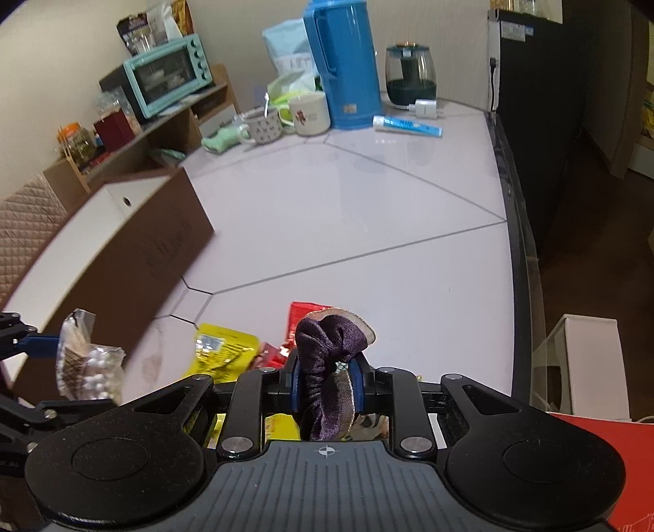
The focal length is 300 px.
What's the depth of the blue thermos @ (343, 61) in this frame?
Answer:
48.6 cm.
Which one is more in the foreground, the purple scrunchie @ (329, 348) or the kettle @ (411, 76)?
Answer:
The purple scrunchie.
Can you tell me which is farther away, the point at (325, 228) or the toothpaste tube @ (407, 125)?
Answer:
The toothpaste tube @ (407, 125).
